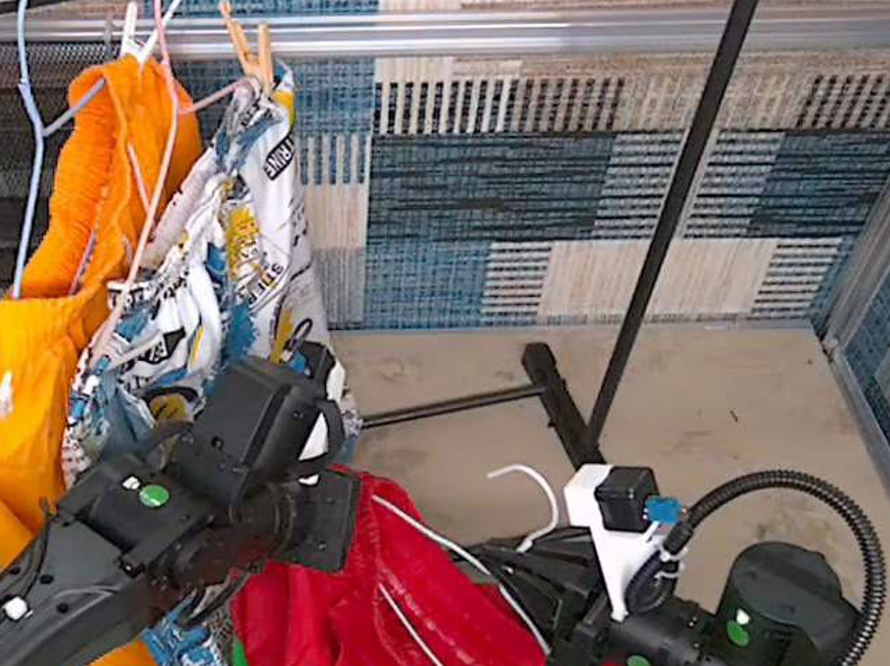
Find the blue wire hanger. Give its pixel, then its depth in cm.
(43, 131), 65.4 cm
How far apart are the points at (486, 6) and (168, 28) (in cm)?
33.2
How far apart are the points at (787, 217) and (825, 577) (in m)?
0.711
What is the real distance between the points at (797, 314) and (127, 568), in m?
1.037
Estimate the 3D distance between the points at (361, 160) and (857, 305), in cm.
60.7
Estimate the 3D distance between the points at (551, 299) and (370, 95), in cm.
35.5
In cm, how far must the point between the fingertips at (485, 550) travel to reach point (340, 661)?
15.5
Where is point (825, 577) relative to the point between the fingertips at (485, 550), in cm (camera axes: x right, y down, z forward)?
15.8, -0.1, -15.3
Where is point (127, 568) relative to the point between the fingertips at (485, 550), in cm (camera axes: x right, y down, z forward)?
-21.5, -1.3, -20.6
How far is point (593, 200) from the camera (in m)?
1.148
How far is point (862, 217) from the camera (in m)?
1.159
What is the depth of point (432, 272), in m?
1.214
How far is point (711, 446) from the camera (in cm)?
112.6
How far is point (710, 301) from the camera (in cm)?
124.7
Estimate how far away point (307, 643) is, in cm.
80.7
